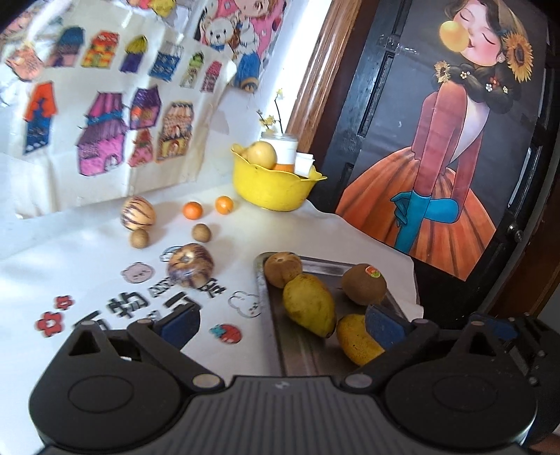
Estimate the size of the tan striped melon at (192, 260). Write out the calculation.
True size ≈ 4.8 cm
Opposite edges: (182, 286), (199, 244)
Size in pixels = √((199 - 182)² + (286 - 244)²) = 45 px
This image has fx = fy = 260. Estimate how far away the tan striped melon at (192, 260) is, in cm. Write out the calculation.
Depth = focal length × true size / size in pixels = 260 × 4.8 / 45 = 27.7 cm
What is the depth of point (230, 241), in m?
0.398
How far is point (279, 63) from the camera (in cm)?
54.4
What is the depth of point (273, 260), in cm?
32.9
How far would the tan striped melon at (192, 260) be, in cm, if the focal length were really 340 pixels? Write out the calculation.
Depth = focal length × true size / size in pixels = 340 × 4.8 / 45 = 36.3 cm
